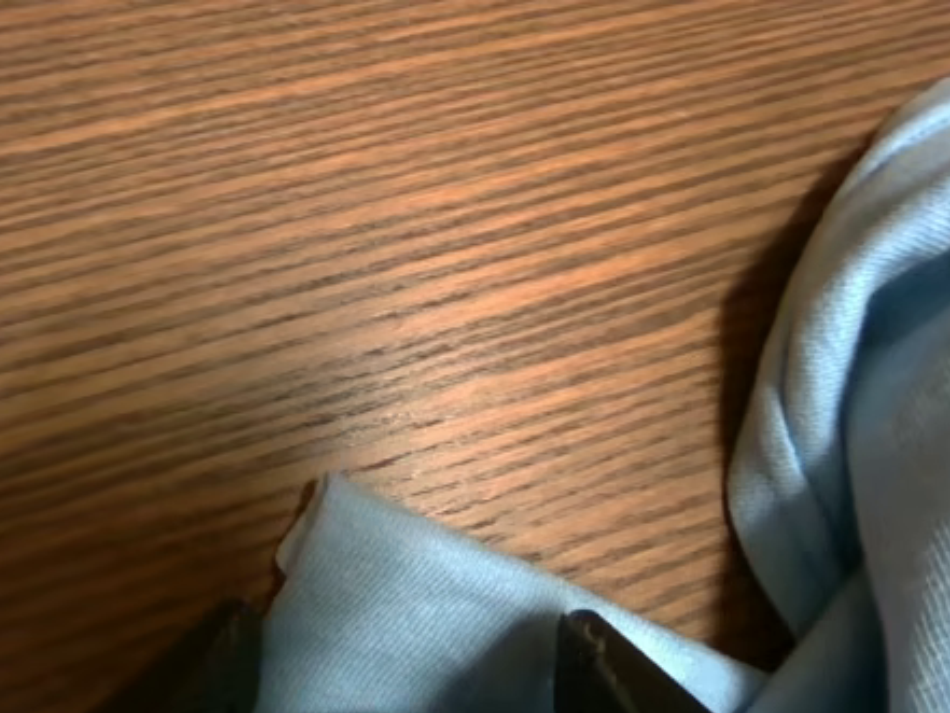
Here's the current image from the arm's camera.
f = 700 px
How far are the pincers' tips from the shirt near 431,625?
approx 0.2 in
